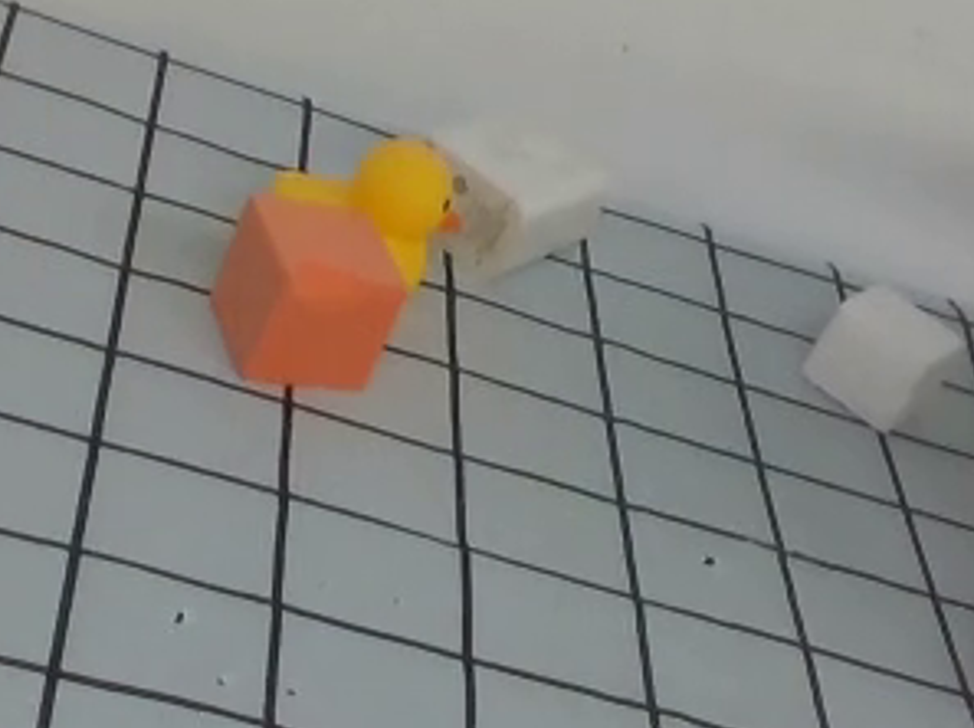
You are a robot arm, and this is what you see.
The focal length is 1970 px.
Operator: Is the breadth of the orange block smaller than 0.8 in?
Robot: No.
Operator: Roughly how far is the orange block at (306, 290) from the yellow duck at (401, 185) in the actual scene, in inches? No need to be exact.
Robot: 3 in.
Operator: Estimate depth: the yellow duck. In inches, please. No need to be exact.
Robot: 23 in.
